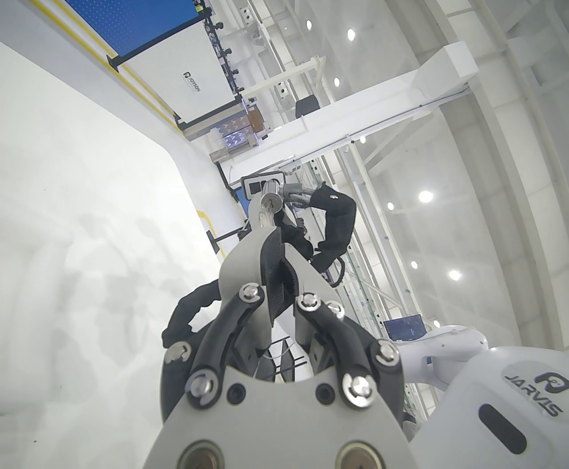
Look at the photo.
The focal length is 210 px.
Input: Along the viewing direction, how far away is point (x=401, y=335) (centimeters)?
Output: roughly 370.9 cm
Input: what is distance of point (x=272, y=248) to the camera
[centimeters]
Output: roughly 12.0 cm
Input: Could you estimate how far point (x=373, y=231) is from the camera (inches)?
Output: roughly 199.7 in
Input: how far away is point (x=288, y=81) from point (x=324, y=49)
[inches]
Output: roughly 44.3 in
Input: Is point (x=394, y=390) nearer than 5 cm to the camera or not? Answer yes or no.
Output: no
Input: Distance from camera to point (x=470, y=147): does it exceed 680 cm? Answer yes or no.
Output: no
